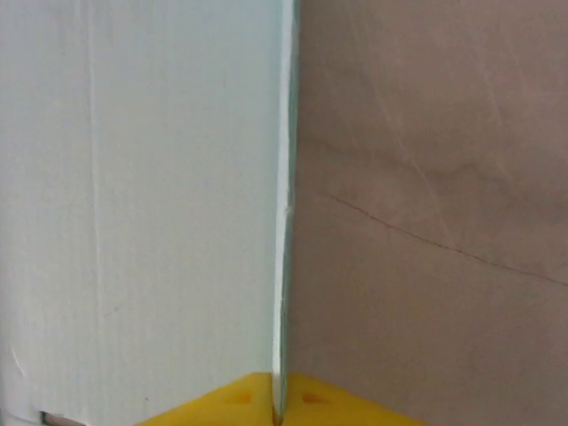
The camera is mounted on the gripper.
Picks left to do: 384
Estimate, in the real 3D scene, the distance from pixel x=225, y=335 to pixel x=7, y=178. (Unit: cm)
Roughly 8.5 cm in a straight line.

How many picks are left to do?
384 picks

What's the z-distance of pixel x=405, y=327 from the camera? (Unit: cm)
Depth: 10.6 cm.

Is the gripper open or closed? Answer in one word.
closed

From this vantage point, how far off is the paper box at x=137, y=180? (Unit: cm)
Looks like 12.3 cm.

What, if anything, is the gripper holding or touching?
the edge of a white cardboard piece

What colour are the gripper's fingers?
yellow

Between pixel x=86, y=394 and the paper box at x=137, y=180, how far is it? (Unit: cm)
Somewhere around 7.2 cm.

